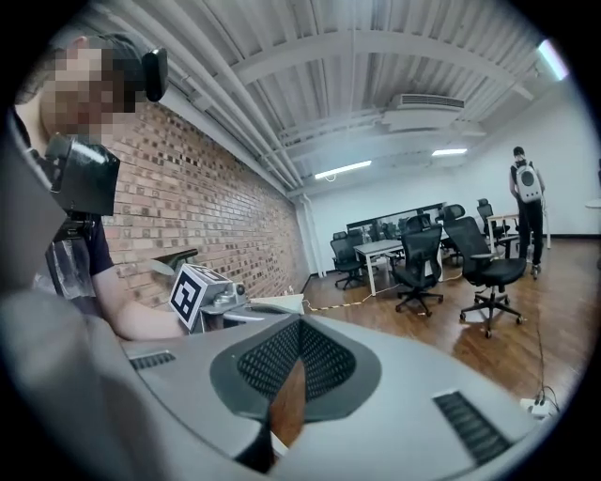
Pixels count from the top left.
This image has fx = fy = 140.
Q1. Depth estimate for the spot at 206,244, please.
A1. 0.958 meters.

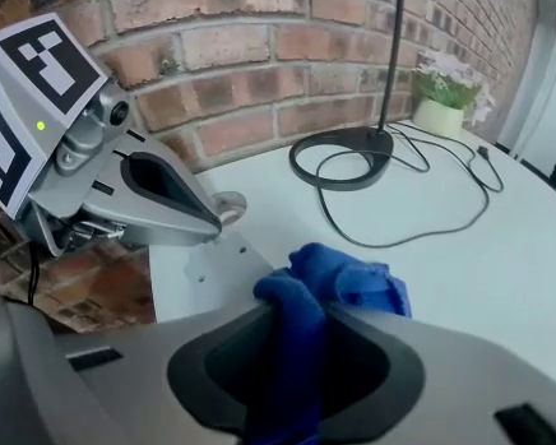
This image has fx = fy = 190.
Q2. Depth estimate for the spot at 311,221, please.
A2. 0.206 meters.

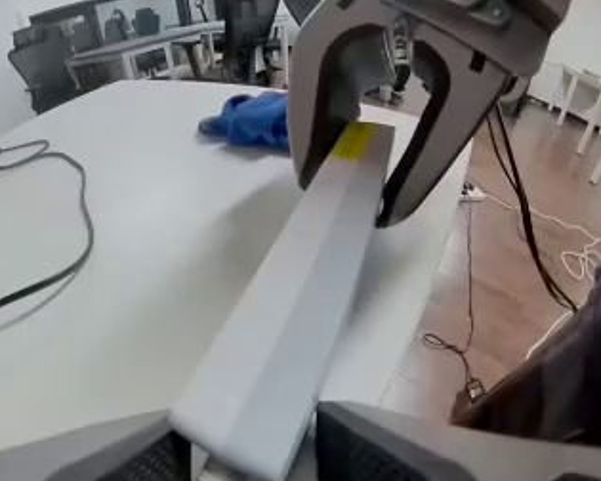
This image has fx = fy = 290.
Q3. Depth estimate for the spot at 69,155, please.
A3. 0.294 meters.

